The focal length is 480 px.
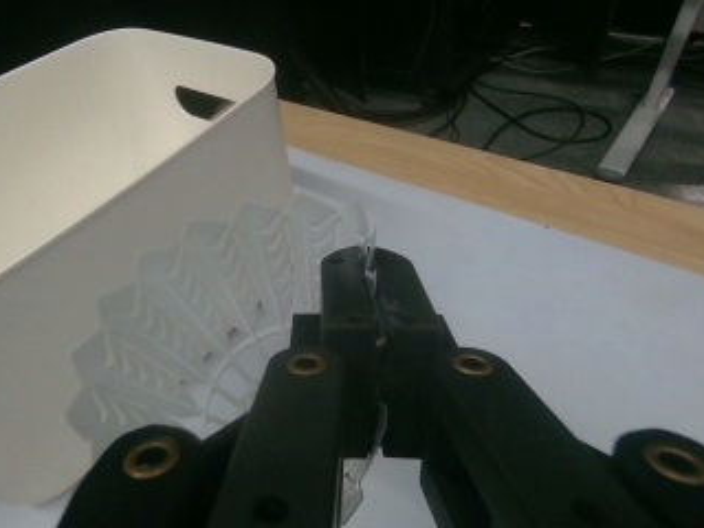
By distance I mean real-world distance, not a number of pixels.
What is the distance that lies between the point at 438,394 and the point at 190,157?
18.6 cm

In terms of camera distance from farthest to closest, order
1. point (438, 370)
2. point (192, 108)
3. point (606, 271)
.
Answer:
point (192, 108) > point (606, 271) > point (438, 370)

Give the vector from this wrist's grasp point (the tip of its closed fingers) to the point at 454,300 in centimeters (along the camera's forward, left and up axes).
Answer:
(21.3, -6.8, -1.8)

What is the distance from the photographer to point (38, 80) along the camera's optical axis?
30.8cm

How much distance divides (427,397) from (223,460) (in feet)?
0.102

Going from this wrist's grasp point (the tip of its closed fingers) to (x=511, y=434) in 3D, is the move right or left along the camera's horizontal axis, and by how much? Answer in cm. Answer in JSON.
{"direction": "right", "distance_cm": 1.9}

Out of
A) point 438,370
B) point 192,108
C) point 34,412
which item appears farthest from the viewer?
point 192,108

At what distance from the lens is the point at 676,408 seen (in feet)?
0.881

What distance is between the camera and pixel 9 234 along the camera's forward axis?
0.328 meters

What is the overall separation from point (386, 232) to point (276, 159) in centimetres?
12.6

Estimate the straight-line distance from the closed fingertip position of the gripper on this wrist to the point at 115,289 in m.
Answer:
0.148

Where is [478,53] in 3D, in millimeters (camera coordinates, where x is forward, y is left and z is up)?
(1697, -436, 732)

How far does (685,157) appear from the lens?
1.357 meters

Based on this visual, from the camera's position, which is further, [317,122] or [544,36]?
[544,36]

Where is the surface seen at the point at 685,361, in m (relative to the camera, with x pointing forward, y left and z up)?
(0.286, -0.188, -0.056)

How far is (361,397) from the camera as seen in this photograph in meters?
0.080

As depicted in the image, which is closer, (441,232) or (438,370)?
(438,370)

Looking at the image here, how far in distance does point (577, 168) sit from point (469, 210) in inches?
45.30

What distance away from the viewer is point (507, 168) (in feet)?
1.470

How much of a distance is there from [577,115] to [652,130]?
8.14 inches

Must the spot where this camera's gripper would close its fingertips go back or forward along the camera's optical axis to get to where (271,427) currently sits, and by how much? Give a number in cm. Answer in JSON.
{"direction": "back", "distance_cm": 5.4}

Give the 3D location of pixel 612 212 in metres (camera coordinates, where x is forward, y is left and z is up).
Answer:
(0.398, -0.207, 0.041)

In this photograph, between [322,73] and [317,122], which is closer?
[317,122]

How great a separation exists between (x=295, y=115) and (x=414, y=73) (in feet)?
3.520

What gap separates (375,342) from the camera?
80 mm

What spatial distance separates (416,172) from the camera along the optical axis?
0.457m

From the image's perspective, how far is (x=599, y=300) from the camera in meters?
0.317
